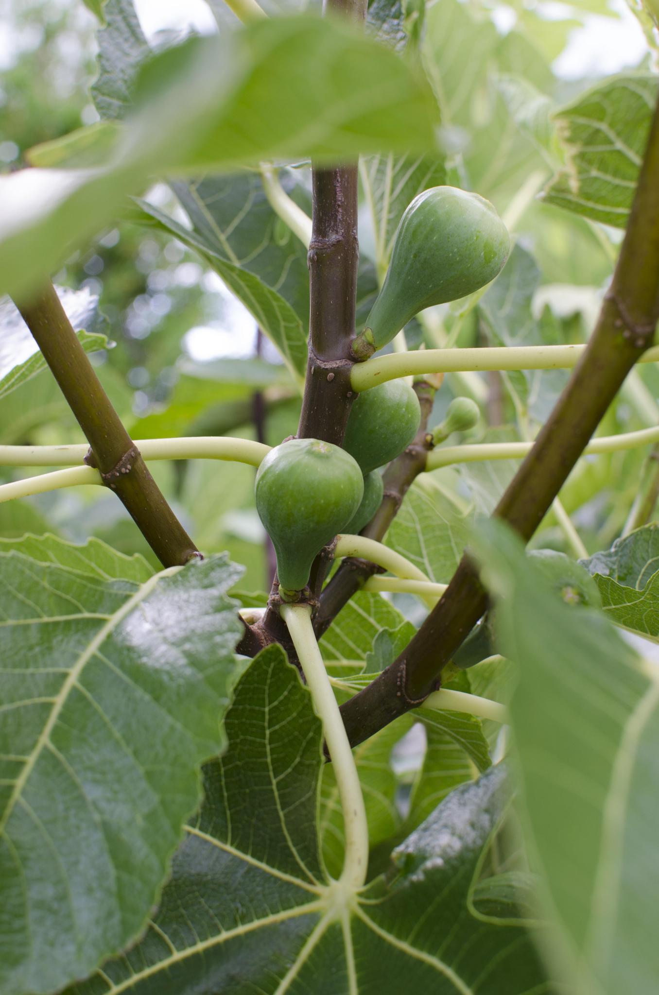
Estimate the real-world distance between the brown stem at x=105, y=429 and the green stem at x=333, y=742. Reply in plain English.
Looks like 9.6cm.
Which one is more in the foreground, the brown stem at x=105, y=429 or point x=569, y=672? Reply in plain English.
Point x=569, y=672, it seems.
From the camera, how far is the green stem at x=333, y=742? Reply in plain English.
Somewhere near 29.0cm.
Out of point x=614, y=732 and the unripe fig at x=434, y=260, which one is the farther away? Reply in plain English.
The unripe fig at x=434, y=260 is deeper.
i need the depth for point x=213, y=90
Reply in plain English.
The camera is 19.1cm from point x=213, y=90.
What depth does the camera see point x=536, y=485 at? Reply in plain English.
Approximately 26.6cm.
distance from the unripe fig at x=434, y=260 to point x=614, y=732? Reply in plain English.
The distance is about 13.7cm.
